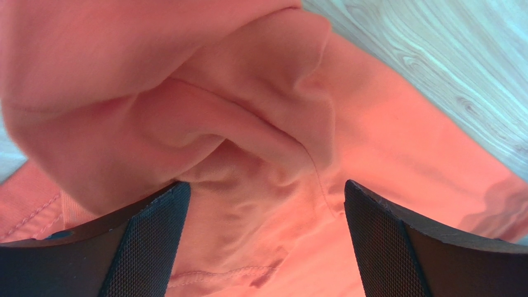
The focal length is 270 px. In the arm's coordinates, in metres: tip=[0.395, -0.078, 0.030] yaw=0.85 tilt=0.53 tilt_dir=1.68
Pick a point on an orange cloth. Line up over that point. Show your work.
Orange cloth: at (209, 93)
Where the gripper would land: (259, 174)
Error right in the image ≈ -0.024 m
Error up in the image ≈ 0.050 m
Image right, in the arm's axes = (cos(yaw), sin(yaw)) = (cos(0.85), sin(0.85)) = (0.660, 0.751)
Image up, in the arm's axes = (-sin(yaw), cos(yaw)) = (-0.751, 0.660)
Move = error right × image right + error up × image up = -0.024 × (0.660, 0.751) + 0.050 × (-0.751, 0.660) = (-0.053, 0.015) m
Target = tip + move = (0.395, -0.078) + (-0.053, 0.015) = (0.342, -0.063) m
Length of the move = √((-0.053)² + 0.015²) = 0.055 m
Already lined up (within 0.02 m)? 0.055 ≥ 0.02, so no
